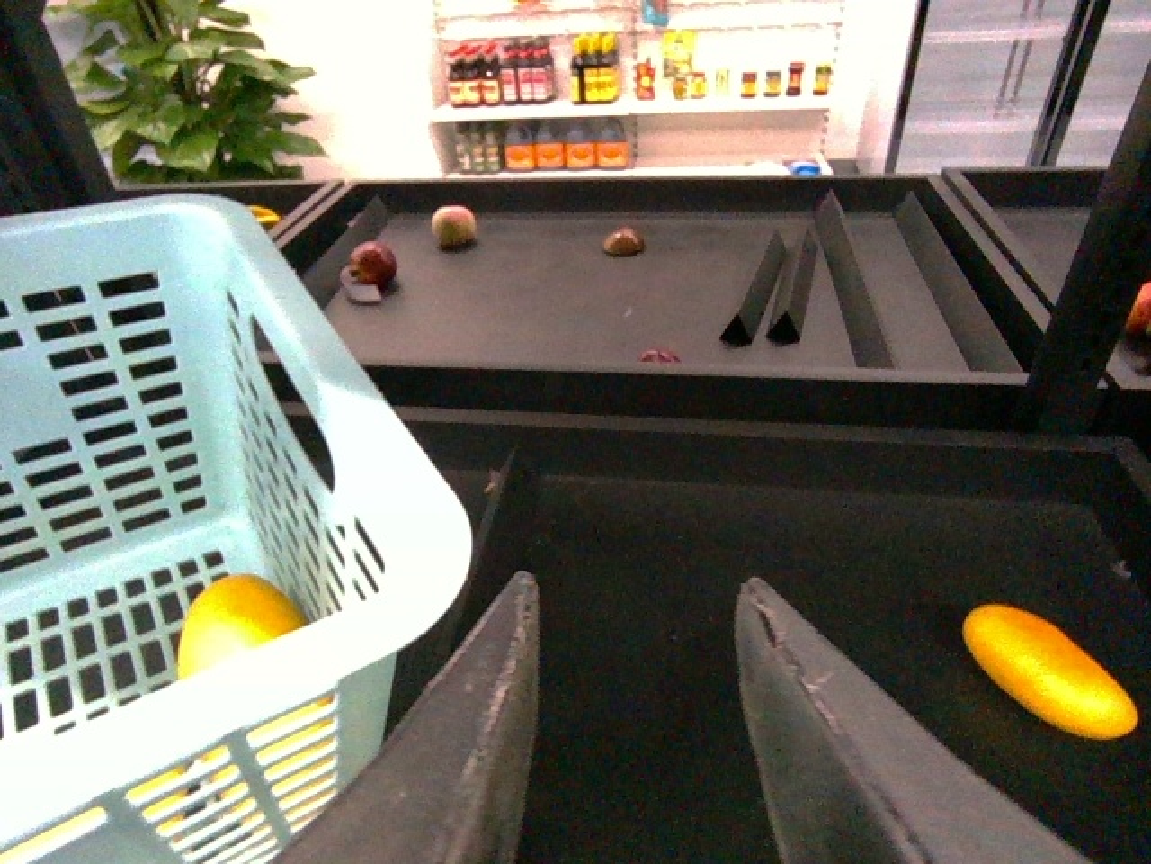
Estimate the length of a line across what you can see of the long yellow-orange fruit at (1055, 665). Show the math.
True size ≈ 6.3 cm
Edge pixels: (1022, 705), (1075, 642)
Apparent size = √((1075 - 1022)² + (705 - 642)²) = 82 px
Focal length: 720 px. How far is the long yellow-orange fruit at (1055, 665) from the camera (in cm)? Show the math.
Distance from the camera = focal length · true size / apparent size = 720 · 6.3 / 82 = 55.3 cm
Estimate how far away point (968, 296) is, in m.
1.002
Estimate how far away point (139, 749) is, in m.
0.145
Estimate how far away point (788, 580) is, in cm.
67.5
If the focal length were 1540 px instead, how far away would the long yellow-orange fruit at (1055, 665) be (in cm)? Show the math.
Distance from the camera = focal length · true size / apparent size = 1540 · 6.3 / 82 = 118.3 cm
